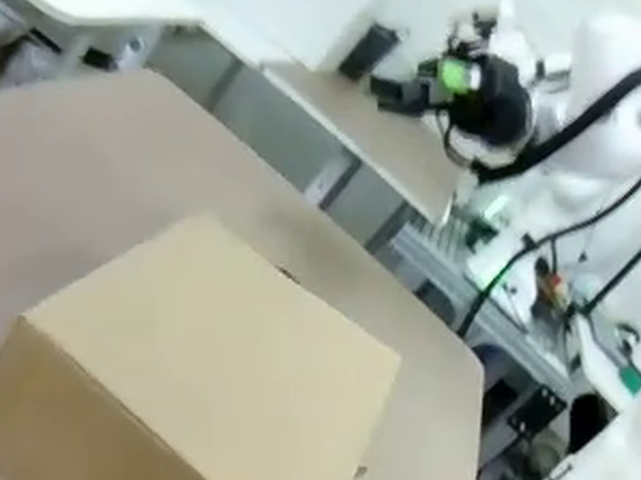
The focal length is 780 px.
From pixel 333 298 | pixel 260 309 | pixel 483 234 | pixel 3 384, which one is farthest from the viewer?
pixel 483 234

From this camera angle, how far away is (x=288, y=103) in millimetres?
3228

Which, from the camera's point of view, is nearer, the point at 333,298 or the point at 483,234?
the point at 333,298

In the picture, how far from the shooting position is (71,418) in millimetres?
345

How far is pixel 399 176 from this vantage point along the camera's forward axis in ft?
6.081

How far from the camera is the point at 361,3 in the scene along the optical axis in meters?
2.060

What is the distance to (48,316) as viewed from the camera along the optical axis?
0.347m

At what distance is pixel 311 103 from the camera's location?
1.856 m

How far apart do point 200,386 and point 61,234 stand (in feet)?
0.795

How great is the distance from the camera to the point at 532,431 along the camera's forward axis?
6.147 ft

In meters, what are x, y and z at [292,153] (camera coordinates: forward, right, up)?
(3.285, -0.111, 0.368)

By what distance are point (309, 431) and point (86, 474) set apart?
0.421 ft

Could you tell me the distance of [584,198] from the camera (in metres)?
1.909

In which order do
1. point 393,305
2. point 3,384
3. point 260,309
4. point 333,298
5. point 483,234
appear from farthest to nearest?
point 483,234
point 393,305
point 333,298
point 260,309
point 3,384

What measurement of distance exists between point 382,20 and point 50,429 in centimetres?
295.0

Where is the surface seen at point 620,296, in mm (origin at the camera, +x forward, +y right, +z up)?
(3274, 1332, -212)

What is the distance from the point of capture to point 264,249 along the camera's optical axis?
31.38 inches

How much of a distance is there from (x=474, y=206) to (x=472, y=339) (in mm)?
481

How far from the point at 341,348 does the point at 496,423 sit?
5.012ft

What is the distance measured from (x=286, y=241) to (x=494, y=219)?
131.1 centimetres

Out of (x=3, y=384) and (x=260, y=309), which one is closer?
(x=3, y=384)

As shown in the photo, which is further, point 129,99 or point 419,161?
point 419,161

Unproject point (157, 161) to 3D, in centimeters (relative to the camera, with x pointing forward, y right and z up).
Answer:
(78.9, -16.5, 8.3)
